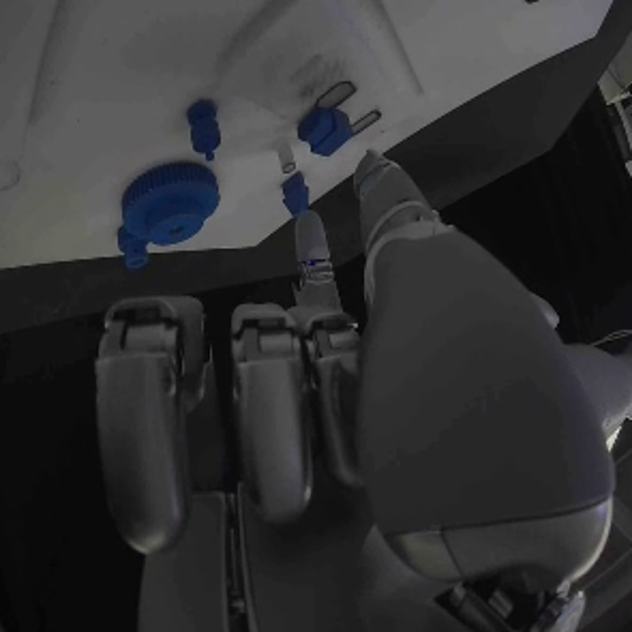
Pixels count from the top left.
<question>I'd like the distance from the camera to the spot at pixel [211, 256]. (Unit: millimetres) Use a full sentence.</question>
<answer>The spot at pixel [211, 256] appears at a camera distance of 310 mm.</answer>
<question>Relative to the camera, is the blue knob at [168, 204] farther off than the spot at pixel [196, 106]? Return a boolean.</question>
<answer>true</answer>
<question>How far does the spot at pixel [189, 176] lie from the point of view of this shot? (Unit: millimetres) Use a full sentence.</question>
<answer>From the viewpoint of this photo, the spot at pixel [189, 176] is 148 mm away.</answer>
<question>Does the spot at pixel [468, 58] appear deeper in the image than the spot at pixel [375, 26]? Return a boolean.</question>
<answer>true</answer>
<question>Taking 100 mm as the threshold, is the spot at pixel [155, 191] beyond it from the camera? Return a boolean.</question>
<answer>true</answer>
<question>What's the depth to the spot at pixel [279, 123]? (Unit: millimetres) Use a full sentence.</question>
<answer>The spot at pixel [279, 123] sits 149 mm from the camera.</answer>
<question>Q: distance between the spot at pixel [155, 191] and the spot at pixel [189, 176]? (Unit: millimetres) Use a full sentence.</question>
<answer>From the spot at pixel [155, 191] to the spot at pixel [189, 176] it is 20 mm.</answer>
